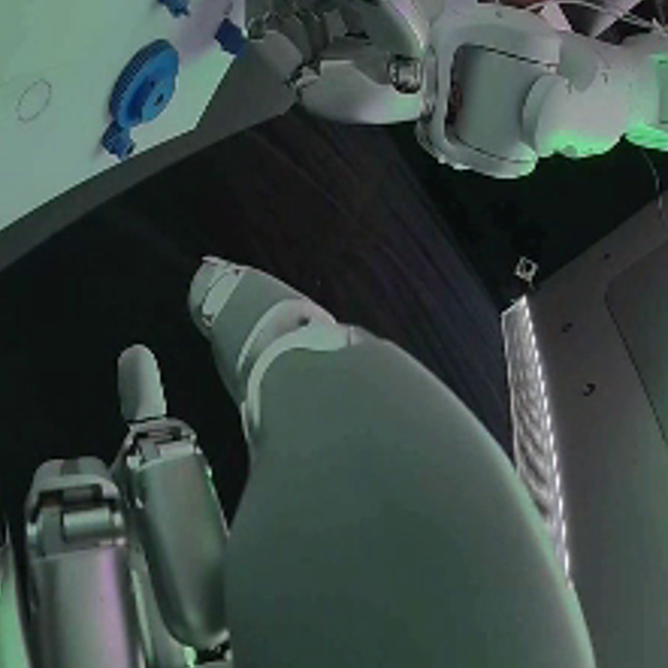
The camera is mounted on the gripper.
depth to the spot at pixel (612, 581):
130 cm
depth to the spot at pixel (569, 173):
259 cm
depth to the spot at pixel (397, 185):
240 cm
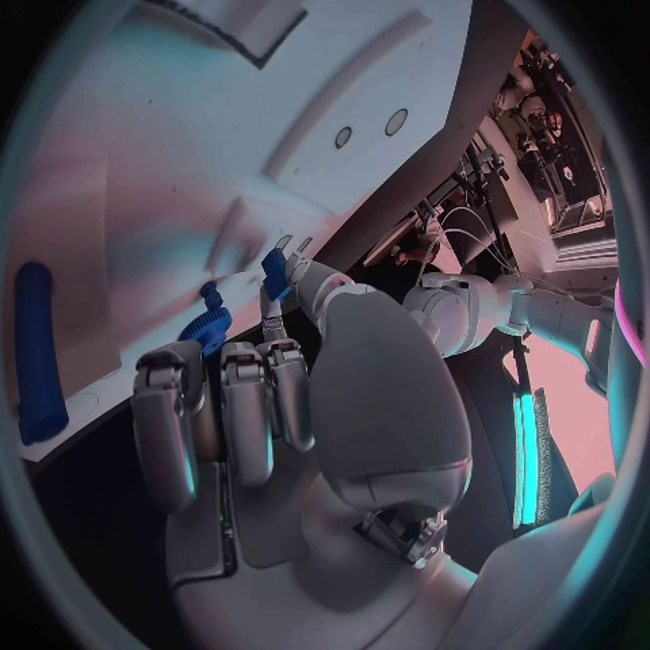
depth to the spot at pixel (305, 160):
9 cm
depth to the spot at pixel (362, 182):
15 cm
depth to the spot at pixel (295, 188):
10 cm
